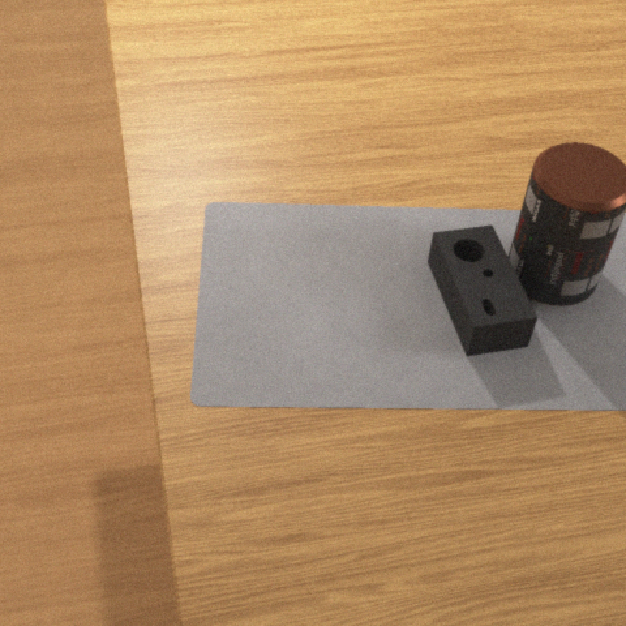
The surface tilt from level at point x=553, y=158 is 0 deg.
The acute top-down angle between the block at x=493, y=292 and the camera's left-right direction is 77 deg.
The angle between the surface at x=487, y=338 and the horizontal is 90 deg.
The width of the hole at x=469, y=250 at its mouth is 2.5 centimetres.
